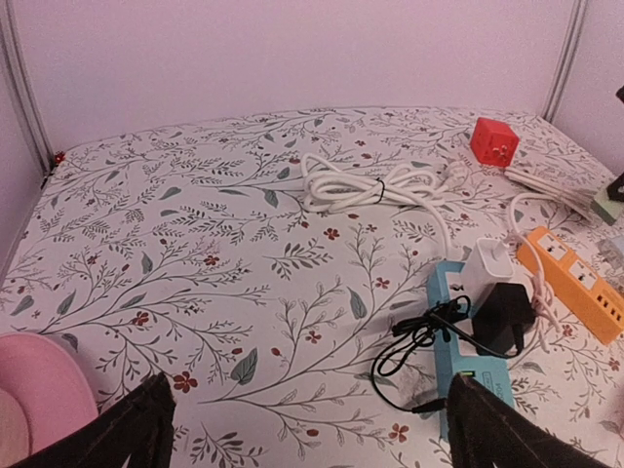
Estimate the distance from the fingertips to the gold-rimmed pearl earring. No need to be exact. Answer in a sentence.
I don't see any gold-rimmed pearl earring in this image.
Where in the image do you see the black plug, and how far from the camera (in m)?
(504, 316), 0.19 m
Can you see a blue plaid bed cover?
No
